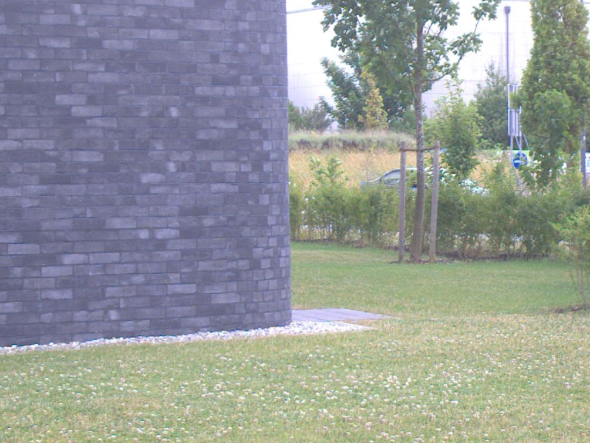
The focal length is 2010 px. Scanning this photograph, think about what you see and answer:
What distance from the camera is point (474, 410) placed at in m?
10.3

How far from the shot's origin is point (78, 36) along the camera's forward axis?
1430cm

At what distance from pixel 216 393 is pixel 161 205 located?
12.1 ft

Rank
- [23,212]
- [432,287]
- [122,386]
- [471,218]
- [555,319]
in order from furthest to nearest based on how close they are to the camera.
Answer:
1. [471,218]
2. [432,287]
3. [555,319]
4. [23,212]
5. [122,386]

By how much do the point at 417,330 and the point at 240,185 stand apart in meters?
1.74

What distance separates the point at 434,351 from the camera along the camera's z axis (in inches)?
530

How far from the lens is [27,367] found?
42.1ft

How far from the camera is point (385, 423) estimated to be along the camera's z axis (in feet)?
32.9

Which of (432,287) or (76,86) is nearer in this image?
(76,86)

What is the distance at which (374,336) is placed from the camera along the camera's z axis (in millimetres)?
14729

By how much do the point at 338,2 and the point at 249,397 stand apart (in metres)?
13.9

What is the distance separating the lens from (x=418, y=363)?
1274cm

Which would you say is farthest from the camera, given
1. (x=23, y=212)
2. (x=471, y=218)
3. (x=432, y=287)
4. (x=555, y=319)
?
(x=471, y=218)

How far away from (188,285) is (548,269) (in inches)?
320

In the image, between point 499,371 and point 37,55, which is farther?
point 37,55

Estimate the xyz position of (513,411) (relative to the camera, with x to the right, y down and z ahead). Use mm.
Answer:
(1125, 969, 10348)

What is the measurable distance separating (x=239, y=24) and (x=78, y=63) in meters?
1.37

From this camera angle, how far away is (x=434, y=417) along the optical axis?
33.3ft

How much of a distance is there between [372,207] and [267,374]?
1730cm

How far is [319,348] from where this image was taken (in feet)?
45.5

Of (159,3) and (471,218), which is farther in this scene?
(471,218)

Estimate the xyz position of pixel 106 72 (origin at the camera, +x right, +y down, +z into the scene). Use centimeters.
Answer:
(-135, -105, 1437)

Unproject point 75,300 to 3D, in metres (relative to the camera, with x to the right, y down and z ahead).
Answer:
(-1.56, 0.56, 14.35)
